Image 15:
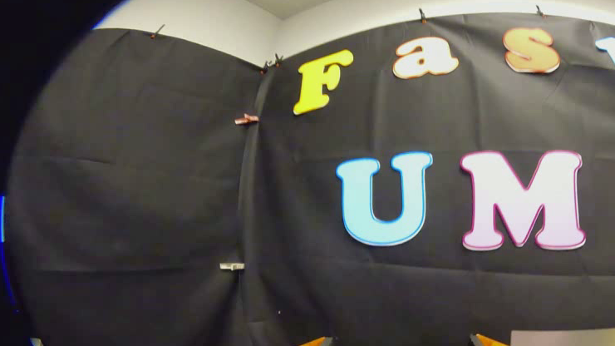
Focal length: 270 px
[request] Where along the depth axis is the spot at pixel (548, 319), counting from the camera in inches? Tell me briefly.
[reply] Estimated at 15.1 inches.
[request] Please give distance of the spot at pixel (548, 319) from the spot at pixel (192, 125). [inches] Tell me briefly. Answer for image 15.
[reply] roughly 57.8 inches
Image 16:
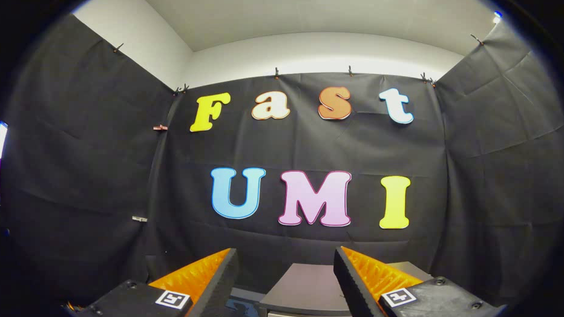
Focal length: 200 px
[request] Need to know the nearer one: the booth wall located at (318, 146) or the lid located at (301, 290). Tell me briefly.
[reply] The lid is nearer the lens.
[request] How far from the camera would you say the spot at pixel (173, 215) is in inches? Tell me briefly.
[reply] Maybe 40.1 inches.
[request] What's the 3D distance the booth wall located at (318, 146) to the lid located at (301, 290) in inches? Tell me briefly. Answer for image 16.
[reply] I'd say 32.0 inches.
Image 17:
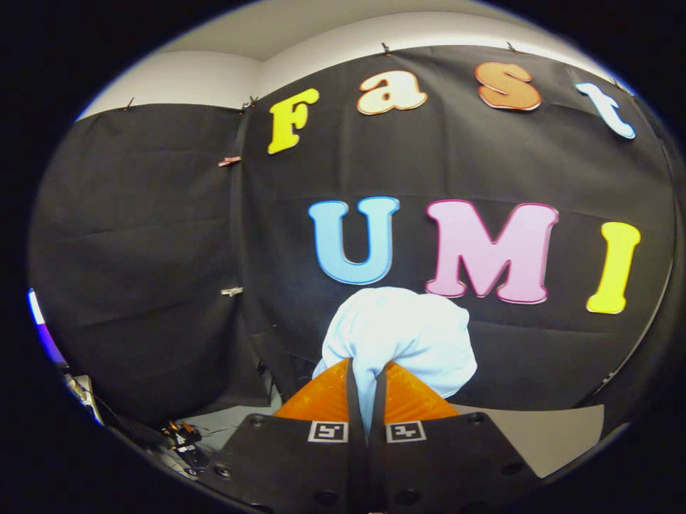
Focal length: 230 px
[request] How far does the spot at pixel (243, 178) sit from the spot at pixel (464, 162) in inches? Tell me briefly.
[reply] Close to 37.6 inches.
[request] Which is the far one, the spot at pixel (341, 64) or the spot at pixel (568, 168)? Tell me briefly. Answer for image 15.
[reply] Farther: the spot at pixel (341, 64)
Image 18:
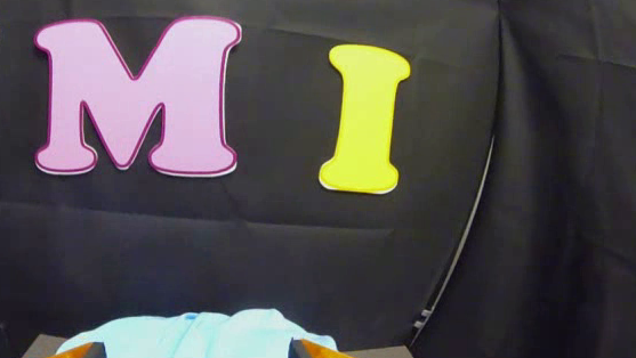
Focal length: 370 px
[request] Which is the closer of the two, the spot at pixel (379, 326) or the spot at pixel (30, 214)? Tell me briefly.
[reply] The spot at pixel (30, 214), I think.
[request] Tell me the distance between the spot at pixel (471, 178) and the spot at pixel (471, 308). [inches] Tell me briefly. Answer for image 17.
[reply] I'd say 16.0 inches.
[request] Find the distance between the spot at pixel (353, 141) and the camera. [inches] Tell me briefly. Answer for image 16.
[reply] 39.1 inches, roughly.
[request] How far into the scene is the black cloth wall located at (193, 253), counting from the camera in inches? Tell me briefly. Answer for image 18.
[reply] Approximately 24.5 inches.
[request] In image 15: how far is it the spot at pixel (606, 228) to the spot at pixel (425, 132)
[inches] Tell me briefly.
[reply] It's about 24.5 inches.
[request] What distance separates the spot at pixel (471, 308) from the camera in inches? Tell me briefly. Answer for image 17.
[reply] Roughly 22.0 inches from the viewpoint.
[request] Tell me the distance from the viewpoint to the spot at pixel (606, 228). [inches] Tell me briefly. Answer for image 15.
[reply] Roughly 14.0 inches from the viewpoint.
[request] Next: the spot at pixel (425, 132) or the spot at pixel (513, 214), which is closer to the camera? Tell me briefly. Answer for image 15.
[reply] The spot at pixel (513, 214), it seems.
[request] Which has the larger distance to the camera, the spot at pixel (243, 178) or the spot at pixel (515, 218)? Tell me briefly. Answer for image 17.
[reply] The farther one is the spot at pixel (243, 178).
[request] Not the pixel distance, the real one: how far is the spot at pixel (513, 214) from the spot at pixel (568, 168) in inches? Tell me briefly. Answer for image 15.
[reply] Approximately 8.9 inches.
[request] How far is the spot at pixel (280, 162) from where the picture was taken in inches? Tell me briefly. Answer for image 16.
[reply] Around 40.3 inches.
